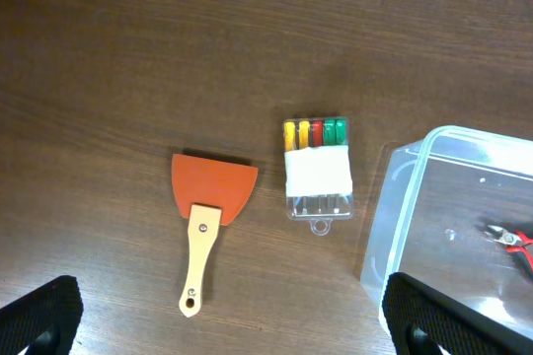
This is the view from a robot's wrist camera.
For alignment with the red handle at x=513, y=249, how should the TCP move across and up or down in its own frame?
12.1 in right / 6.0 in down
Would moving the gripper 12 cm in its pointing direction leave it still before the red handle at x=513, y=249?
yes
